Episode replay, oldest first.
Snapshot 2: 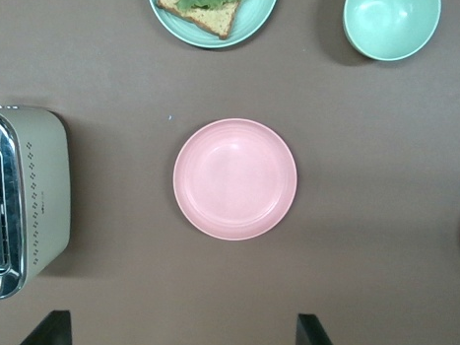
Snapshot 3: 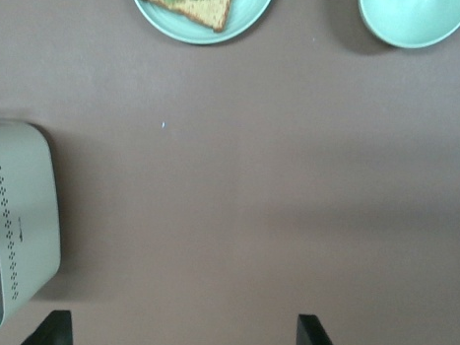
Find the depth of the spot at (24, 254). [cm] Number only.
45.9
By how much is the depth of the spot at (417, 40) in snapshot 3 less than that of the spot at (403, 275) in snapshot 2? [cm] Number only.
17.9
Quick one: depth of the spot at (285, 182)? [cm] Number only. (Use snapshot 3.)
55.9
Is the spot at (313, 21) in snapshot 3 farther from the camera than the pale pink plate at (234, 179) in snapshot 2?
nope
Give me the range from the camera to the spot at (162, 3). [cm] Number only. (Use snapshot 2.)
56.6
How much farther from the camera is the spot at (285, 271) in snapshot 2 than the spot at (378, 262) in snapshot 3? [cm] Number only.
8.7
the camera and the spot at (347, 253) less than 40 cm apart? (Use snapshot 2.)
nope
